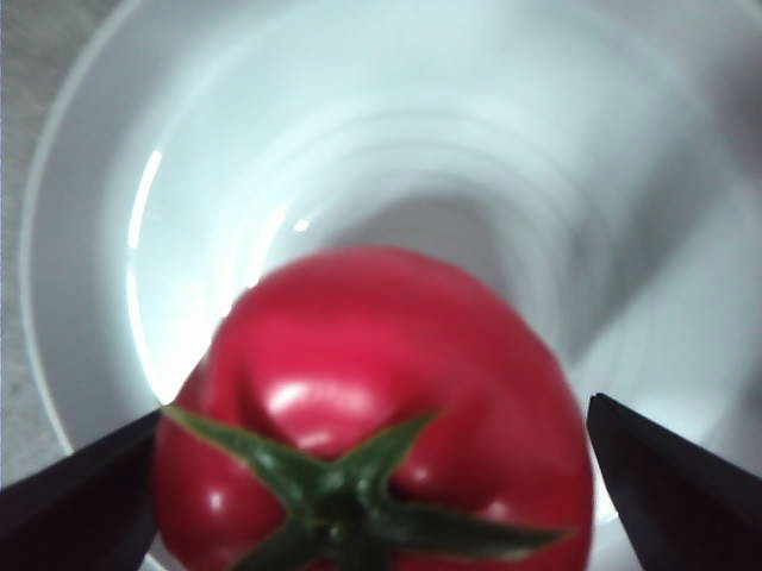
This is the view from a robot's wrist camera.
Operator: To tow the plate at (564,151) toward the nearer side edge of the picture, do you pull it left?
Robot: no
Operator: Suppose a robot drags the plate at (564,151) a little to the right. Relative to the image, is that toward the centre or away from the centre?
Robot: away from the centre
